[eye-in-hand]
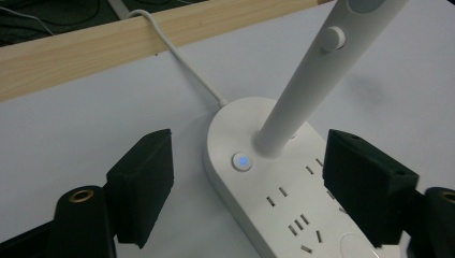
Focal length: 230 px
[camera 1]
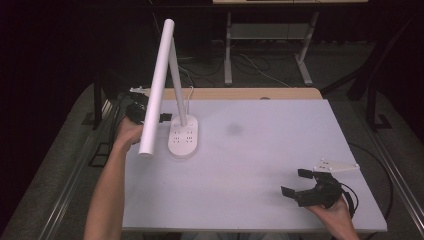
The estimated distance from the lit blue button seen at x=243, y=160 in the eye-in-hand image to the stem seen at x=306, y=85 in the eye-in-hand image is 8.0 centimeters.
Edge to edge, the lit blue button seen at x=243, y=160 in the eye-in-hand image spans 1.5 centimeters.
